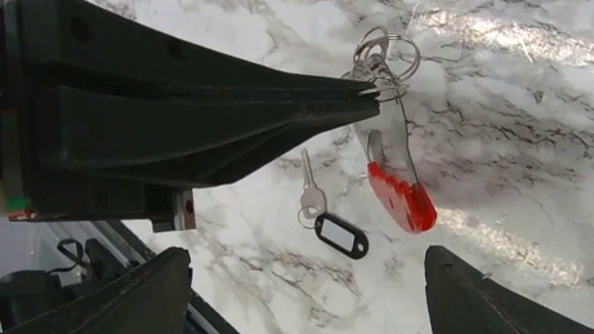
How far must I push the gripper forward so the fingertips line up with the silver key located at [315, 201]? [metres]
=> 0.159
